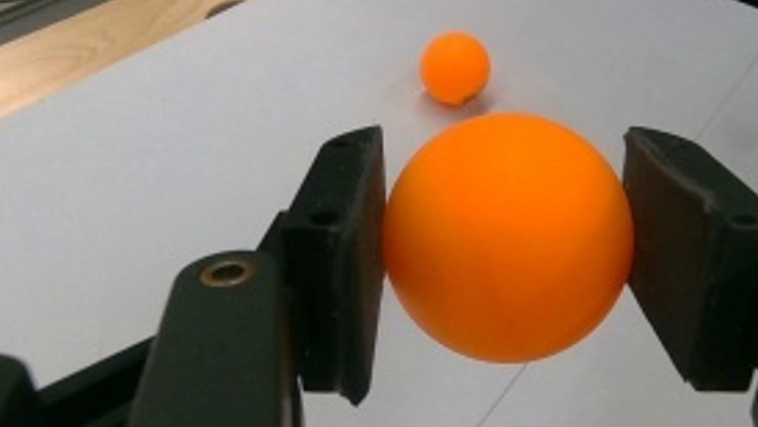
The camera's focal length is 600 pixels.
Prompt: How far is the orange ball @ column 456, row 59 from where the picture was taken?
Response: 32.9 cm.

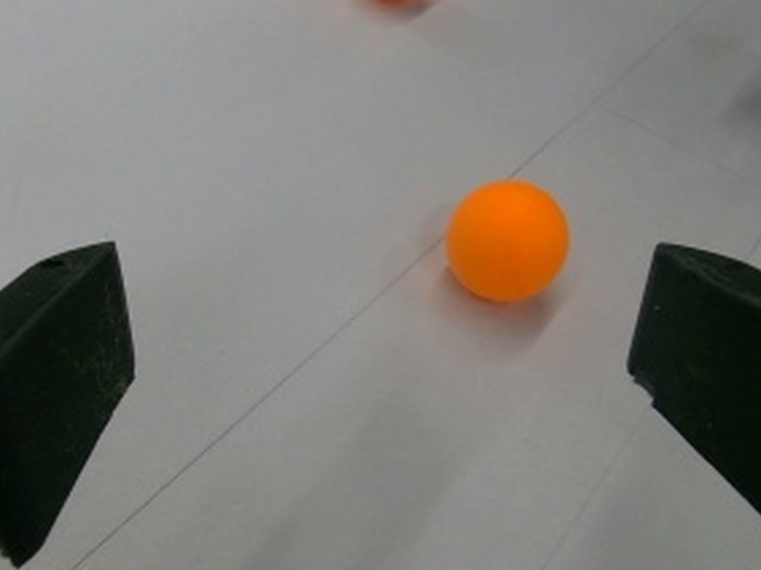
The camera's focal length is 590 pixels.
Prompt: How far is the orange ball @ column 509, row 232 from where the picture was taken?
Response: 18.0 cm.

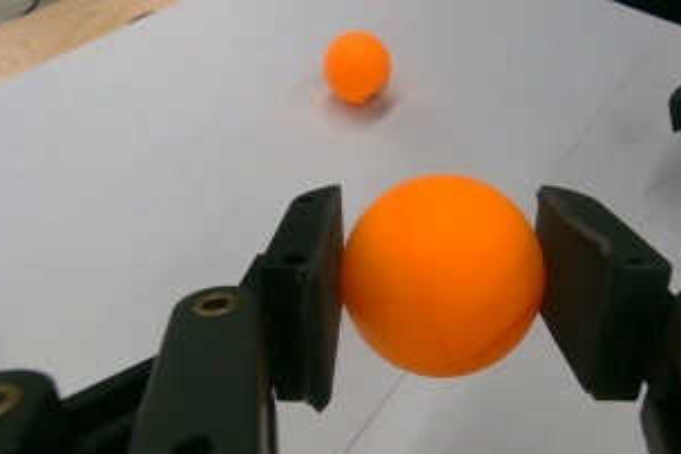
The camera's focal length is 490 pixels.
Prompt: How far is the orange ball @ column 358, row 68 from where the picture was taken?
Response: 27.6 cm.

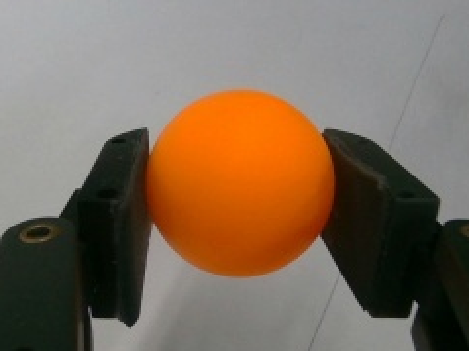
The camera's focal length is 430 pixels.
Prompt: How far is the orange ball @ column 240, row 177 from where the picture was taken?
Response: 8.9 cm.

